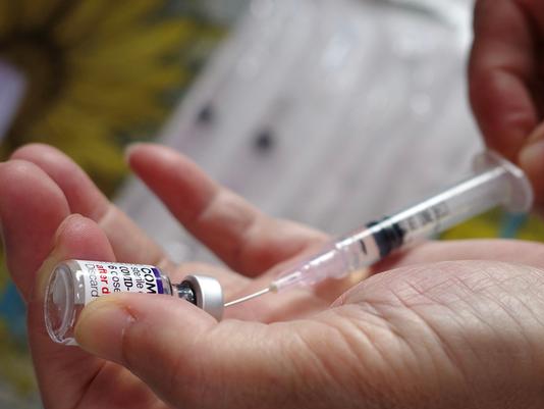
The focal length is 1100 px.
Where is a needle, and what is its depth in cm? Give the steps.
Location: (249, 297)
Edge pixels: (225, 306), (270, 289)
Span in pixels = sqrt((270 - 225)**2 + (306 - 289)**2) = 48 px
Real span ~ 1.0 cm
Depth = focal length * real span / span in pixels = 1100 * 1.0 / 48 = 22.9 cm
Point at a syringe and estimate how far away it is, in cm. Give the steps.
Location: (412, 224)
Edge pixels: (228, 304), (525, 175)
Span in pixels = sqrt((525 - 228)**2 + (304 - 175)**2) = 324 px
Real span ~ 7.6 cm
Depth = focal length * real span / span in pixels = 1100 * 7.6 / 324 = 25.8 cm
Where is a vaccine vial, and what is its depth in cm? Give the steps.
Location: (115, 280)
Edge pixels: (46, 297), (219, 285)
Span in pixels = sqrt((219 - 46)**2 + (297 - 285)**2) = 173 px
Real span ~ 3.1 cm
Depth = focal length * real span / span in pixels = 1100 * 3.1 / 173 = 19.7 cm
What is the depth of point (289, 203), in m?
0.33
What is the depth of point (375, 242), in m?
0.25
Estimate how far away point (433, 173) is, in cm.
33.5
